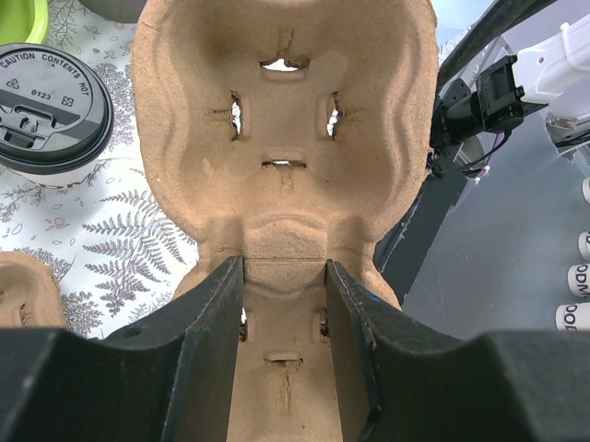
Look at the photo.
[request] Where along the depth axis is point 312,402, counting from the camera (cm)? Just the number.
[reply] 16.4
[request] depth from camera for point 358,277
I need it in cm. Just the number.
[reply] 14.9
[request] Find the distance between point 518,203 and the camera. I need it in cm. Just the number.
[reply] 66.2
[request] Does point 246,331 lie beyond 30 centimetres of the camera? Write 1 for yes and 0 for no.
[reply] 0
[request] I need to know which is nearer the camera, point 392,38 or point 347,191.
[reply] point 392,38
